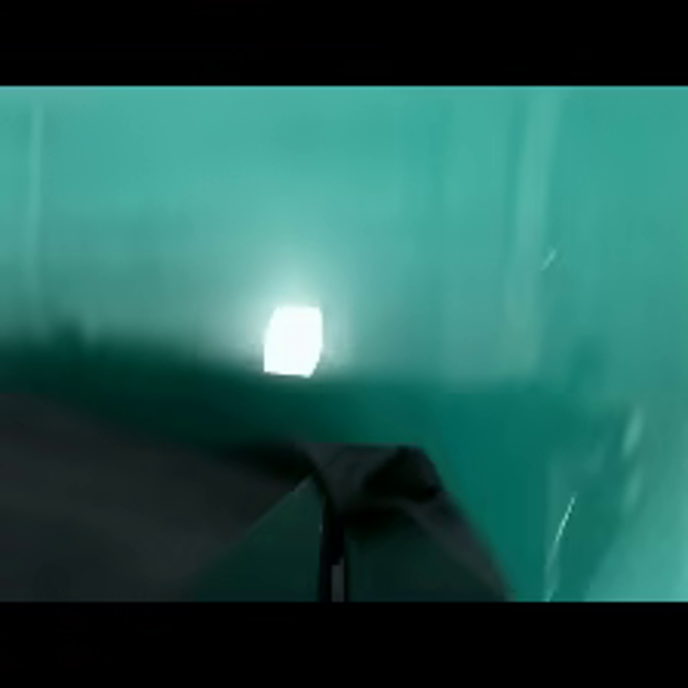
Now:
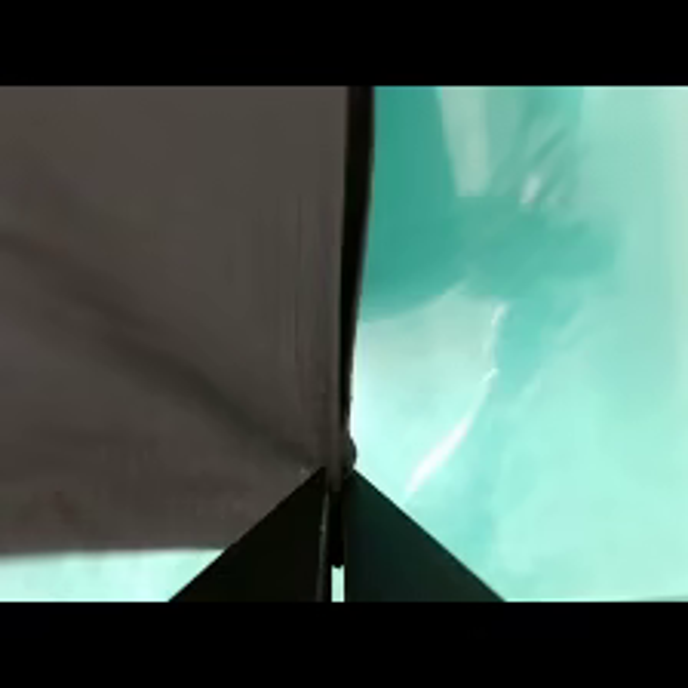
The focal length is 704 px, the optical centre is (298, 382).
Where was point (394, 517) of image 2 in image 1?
on the gripper
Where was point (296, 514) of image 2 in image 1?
on the gripper
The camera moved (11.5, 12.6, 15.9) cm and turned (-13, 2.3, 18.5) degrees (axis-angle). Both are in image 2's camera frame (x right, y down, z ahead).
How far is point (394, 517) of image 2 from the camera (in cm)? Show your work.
Match in image 1: it moves with the camera, so can't triangulate
Depth by eye ~ 13.6 cm
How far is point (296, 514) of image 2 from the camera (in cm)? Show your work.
Match in image 1: it moves with the camera, so can't triangulate
Depth by eye ~ 13.7 cm
